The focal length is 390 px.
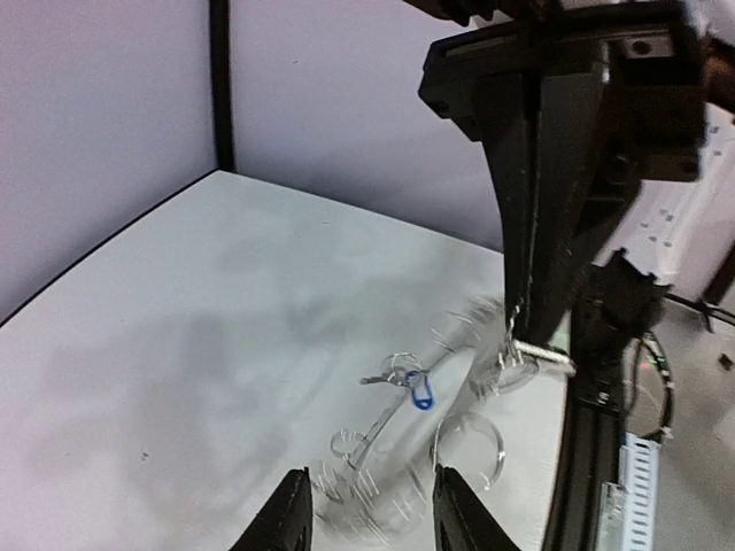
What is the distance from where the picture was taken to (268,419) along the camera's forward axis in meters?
0.36

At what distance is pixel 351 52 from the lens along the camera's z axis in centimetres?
57.5

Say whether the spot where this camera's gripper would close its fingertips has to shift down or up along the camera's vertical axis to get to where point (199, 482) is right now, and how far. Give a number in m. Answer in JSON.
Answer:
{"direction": "down", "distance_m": 0.130}

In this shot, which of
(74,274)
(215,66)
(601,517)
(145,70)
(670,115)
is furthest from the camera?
(215,66)

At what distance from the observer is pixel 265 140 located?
74.2cm

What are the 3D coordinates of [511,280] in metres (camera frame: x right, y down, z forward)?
(0.043, 0.001, 0.107)

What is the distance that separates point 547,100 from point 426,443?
335 mm

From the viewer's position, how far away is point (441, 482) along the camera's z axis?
8.3 centimetres

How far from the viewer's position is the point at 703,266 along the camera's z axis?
51.0cm

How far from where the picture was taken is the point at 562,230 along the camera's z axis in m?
0.10

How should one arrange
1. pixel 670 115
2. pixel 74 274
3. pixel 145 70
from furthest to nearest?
pixel 145 70, pixel 74 274, pixel 670 115

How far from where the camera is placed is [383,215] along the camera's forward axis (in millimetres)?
736

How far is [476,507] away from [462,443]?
31.8cm

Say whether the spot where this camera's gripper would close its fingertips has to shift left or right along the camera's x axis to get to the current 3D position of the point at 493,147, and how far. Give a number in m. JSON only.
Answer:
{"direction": "right", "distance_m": 0.036}

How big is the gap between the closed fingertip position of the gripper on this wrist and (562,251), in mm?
79

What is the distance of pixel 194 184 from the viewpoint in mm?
730

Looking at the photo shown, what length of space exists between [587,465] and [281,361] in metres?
0.35

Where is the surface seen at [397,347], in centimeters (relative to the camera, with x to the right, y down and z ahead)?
(4.1, 8.0, 44.7)

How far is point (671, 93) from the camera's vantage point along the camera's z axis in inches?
3.30

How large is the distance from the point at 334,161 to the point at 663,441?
2.247ft

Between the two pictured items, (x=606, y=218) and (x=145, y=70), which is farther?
(x=145, y=70)

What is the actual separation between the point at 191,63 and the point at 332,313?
54.1cm

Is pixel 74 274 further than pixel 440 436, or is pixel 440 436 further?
pixel 74 274

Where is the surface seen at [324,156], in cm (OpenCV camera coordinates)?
(-7.0, -22.6, 71.3)

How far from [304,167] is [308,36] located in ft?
0.84

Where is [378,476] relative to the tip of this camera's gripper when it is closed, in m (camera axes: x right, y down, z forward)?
(0.012, 0.126, 0.232)

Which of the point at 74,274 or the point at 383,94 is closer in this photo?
the point at 74,274
